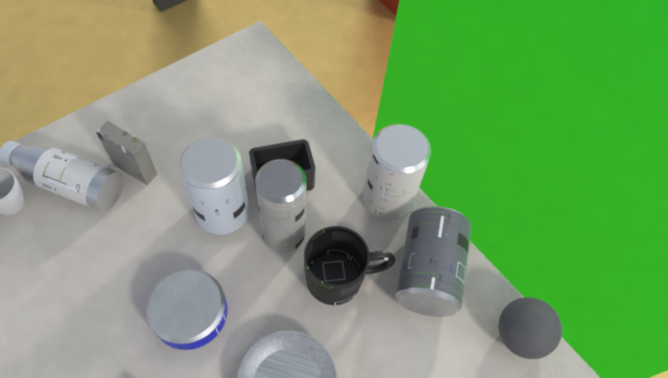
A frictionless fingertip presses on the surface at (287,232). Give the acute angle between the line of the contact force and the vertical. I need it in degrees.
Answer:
90
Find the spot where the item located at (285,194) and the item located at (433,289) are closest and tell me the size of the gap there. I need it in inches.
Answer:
4.7
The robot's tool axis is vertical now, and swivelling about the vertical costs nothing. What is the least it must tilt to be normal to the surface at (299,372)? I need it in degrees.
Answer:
0
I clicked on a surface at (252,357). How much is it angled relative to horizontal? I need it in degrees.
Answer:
55
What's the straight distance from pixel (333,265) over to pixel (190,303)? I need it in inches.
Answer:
6.8
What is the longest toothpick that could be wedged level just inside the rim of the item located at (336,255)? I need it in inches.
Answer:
2.6
